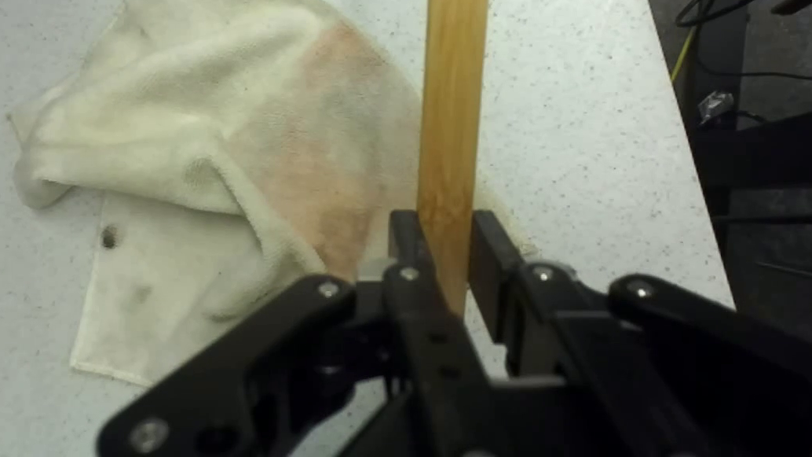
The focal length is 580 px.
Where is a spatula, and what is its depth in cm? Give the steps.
Location: (457, 47)
Edge pixels: (423, 100), (479, 104)
Apparent size = sqrt((479 - 423)^2 + (104 - 100)^2) = 56 px
True size ≈ 1.5 cm
Distance from the camera = focal length * true size / apparent size = 580 * 1.5 / 56 = 15.5 cm
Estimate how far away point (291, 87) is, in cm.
32.8
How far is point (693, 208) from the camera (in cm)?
27.4
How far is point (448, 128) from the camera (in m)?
0.159
